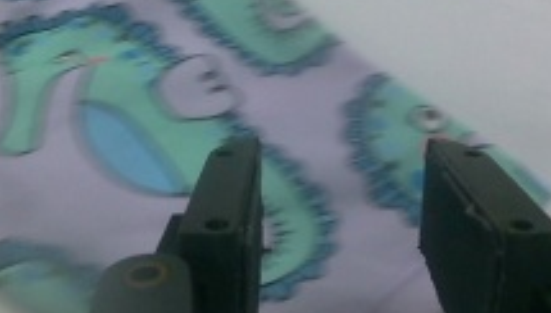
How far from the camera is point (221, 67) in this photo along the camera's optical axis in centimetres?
16.9

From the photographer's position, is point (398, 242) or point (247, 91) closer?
point (398, 242)

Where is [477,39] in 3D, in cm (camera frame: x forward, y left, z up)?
(18.7, -6.9, 4.0)

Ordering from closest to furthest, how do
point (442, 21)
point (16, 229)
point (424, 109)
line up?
point (16, 229)
point (424, 109)
point (442, 21)

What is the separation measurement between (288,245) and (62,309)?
0.055 metres

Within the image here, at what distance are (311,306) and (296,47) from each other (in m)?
0.083

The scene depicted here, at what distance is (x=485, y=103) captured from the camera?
17.1 centimetres

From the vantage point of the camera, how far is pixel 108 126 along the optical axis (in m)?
0.156

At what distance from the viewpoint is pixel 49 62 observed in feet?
0.551

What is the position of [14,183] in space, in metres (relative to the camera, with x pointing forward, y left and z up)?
(0.146, 0.067, -0.007)

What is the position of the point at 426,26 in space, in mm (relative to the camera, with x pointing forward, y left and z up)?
(189, -52, 45)

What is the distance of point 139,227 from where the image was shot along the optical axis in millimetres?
141

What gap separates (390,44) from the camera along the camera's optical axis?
18.3cm

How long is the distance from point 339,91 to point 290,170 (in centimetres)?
3.2

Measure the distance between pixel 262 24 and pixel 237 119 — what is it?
0.039 m

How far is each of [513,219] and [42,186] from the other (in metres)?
0.118

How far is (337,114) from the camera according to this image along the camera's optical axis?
0.535ft

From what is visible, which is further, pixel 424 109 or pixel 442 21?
pixel 442 21

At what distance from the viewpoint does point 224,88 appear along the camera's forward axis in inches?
6.51

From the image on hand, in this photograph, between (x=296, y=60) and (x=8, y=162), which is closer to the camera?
(x=8, y=162)

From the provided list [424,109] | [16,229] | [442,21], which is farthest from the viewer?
[442,21]

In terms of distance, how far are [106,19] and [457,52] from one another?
11.4cm

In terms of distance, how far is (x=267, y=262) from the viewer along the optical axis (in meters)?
0.137
